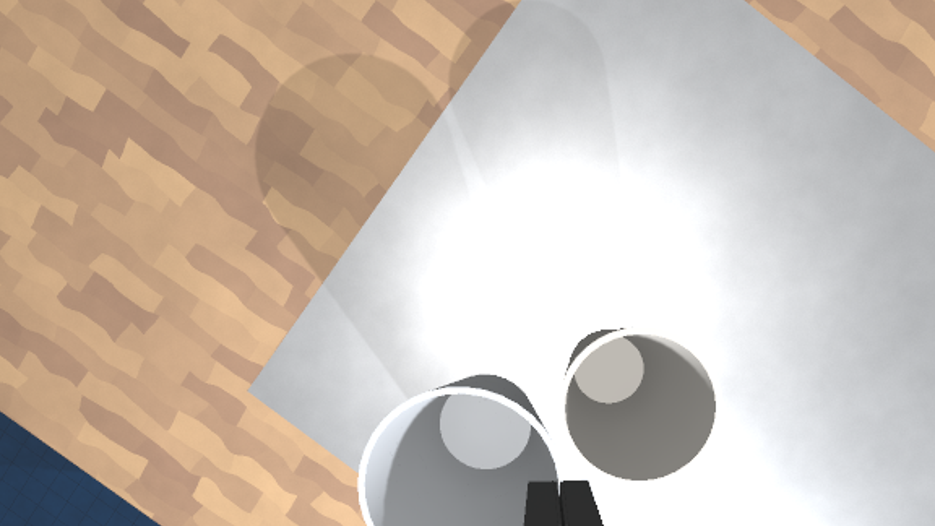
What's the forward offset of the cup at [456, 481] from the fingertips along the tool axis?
0.140 m
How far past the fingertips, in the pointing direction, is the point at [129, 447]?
0.181 m
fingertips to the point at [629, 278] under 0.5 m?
yes
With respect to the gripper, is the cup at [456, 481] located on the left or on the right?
left
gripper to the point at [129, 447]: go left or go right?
left
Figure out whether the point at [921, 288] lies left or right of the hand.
right
